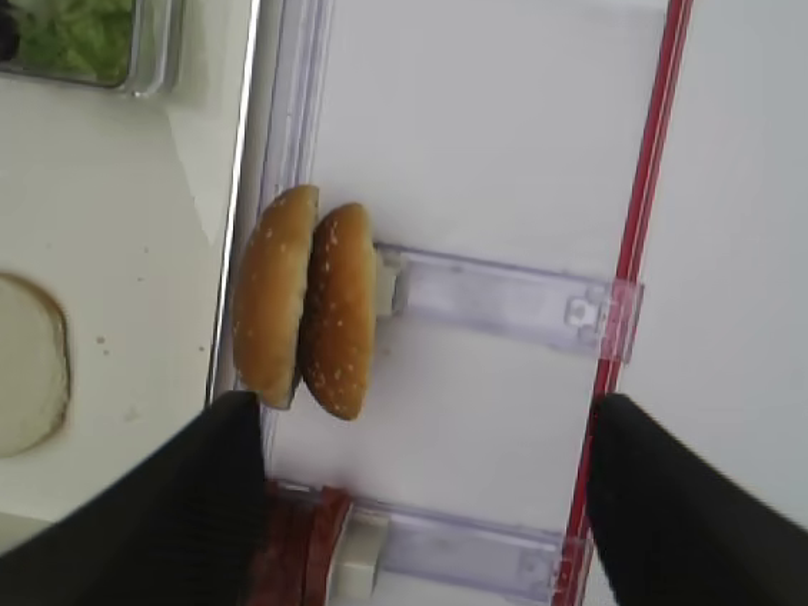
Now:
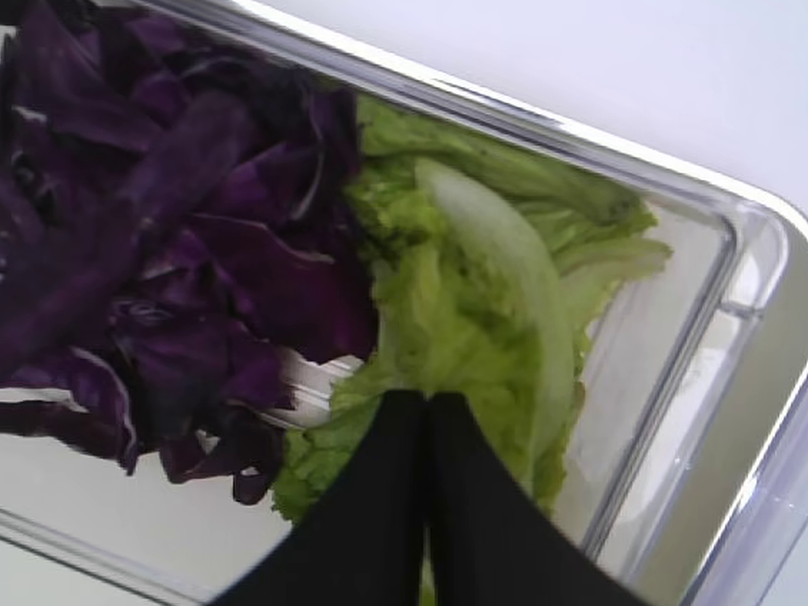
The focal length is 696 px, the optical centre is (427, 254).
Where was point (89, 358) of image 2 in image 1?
out of view
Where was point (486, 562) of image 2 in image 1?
on the gripper
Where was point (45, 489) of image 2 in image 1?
out of view
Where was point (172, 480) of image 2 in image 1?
out of view
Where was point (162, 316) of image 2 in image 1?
out of view
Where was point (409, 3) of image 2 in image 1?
out of view
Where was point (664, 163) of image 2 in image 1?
out of view
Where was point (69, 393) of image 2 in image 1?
out of view
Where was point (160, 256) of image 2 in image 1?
out of view
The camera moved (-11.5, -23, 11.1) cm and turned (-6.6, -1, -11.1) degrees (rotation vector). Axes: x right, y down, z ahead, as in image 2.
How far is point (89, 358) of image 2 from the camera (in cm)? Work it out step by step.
In image 1: out of view, so can't triangulate
Depth by eye: about 19.4 cm
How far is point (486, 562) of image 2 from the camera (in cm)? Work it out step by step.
In image 1: it moves with the camera, so can't triangulate
Depth by eye: about 7.0 cm
